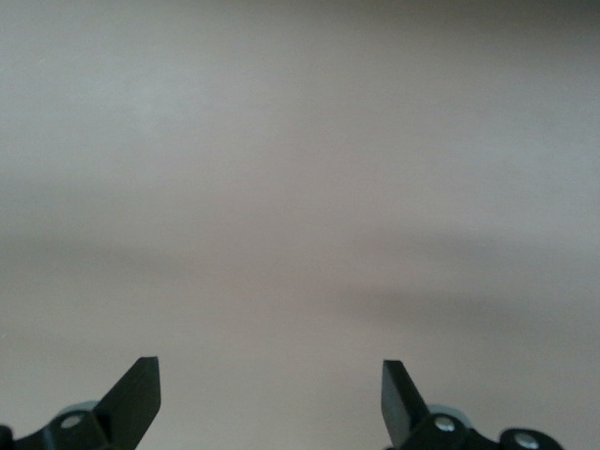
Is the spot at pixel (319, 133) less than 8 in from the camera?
No.
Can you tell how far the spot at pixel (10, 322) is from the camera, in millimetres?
About 541 mm.
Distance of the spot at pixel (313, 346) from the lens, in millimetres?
About 520 mm.
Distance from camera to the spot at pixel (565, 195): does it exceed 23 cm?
Yes.
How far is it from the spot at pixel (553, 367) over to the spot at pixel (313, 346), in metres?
About 0.325 m.
